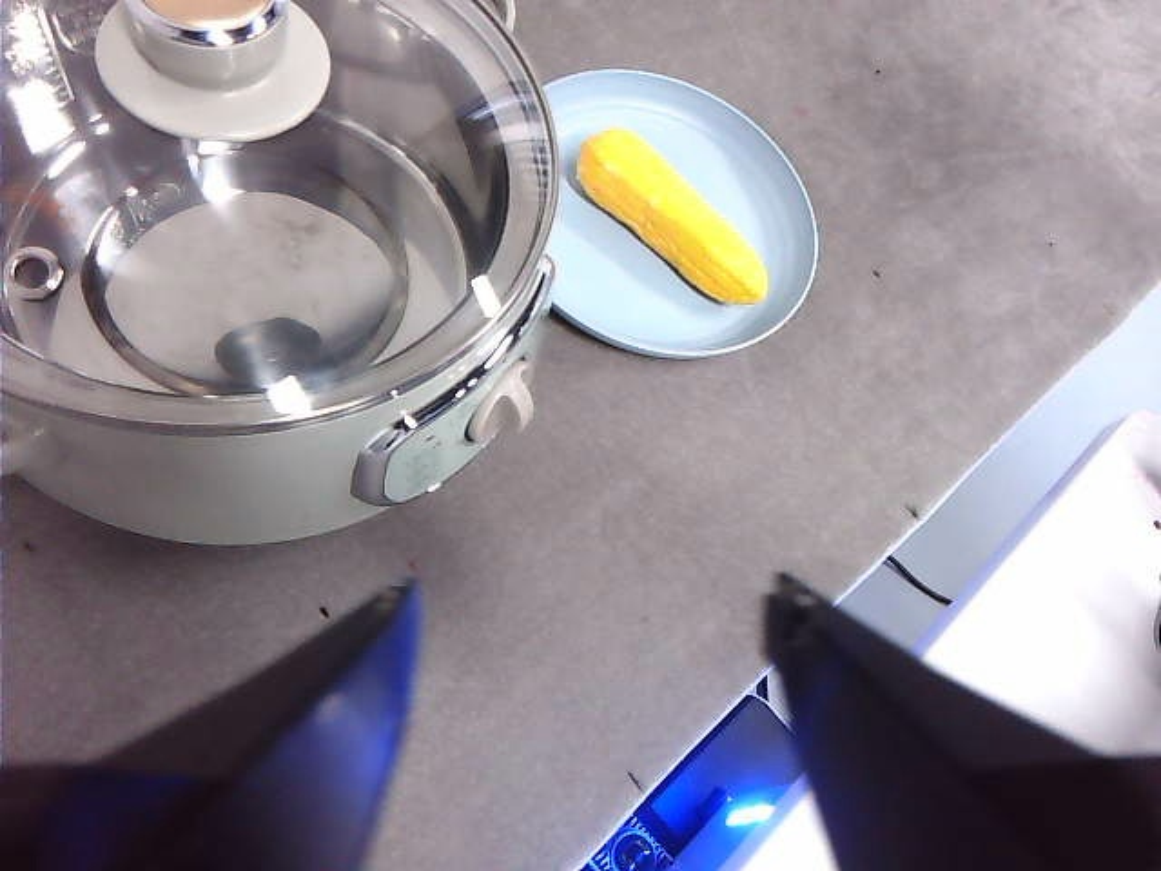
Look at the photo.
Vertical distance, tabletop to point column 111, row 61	0.17 meters
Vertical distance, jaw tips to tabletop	0.26 meters
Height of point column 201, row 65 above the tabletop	0.18 meters
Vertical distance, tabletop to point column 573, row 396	0.00 meters
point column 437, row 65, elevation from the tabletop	0.12 meters
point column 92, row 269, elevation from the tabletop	0.05 meters
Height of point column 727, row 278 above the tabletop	0.03 meters
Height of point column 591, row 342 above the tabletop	0.00 meters
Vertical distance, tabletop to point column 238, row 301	0.04 meters
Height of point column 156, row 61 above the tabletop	0.18 meters
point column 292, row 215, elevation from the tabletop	0.05 meters
